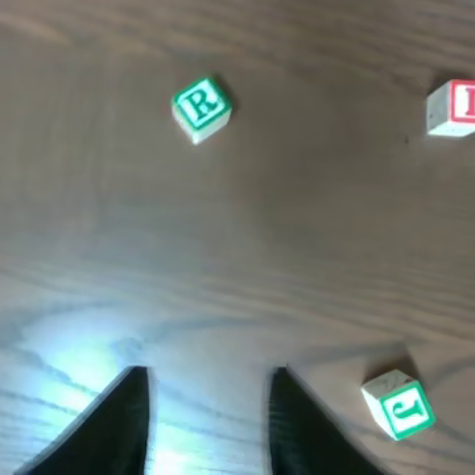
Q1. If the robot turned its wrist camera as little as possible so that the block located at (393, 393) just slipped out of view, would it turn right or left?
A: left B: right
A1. A

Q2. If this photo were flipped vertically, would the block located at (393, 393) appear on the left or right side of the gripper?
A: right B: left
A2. A

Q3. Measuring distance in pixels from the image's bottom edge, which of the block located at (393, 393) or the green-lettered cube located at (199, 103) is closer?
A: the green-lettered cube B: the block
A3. B

